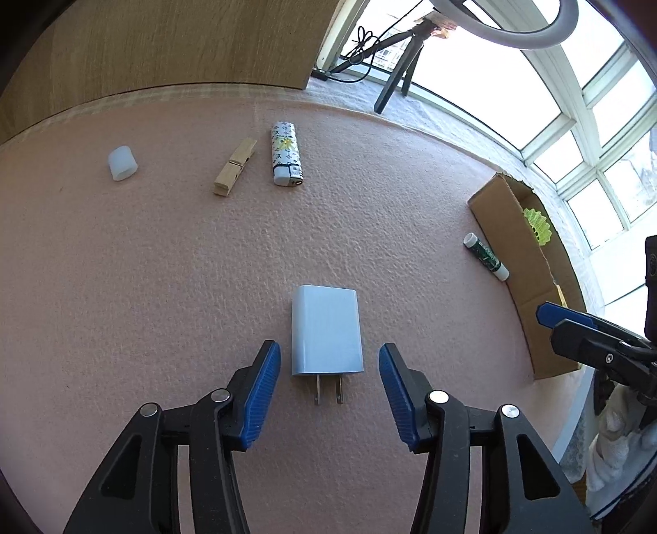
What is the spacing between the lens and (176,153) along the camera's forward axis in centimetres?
16.0

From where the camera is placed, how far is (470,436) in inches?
2.21

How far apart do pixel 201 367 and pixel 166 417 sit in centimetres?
5.4

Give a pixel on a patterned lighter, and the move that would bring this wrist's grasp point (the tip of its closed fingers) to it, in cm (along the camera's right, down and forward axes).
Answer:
(286, 154), offset (-3.5, -13.7, 5.5)

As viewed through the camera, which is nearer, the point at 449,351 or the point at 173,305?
the point at 173,305

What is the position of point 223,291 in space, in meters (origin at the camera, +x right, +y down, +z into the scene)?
(-0.061, 0.007, 0.137)

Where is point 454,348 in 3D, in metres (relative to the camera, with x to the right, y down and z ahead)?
(0.101, 0.055, 0.183)

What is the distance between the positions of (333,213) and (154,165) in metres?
0.152

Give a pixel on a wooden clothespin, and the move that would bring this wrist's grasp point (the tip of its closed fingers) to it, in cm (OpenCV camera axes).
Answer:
[234, 166], offset (-6.9, -11.7, 3.1)

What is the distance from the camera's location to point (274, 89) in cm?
25.1

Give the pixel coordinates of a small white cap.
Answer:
(122, 163)

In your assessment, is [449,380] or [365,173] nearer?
[449,380]

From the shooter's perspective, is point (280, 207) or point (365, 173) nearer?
point (280, 207)

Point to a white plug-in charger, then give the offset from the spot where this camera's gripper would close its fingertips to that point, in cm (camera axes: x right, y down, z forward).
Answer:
[327,333], offset (-0.1, -0.8, -0.5)

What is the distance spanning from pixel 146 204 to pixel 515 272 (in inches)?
14.28

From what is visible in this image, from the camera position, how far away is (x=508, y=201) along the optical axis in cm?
23.0

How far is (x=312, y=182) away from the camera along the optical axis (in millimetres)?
197

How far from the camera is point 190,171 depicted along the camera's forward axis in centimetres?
15.9

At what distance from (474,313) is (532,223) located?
186 mm

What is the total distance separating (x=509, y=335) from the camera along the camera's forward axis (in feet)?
0.729

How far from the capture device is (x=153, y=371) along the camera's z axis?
0.340 feet
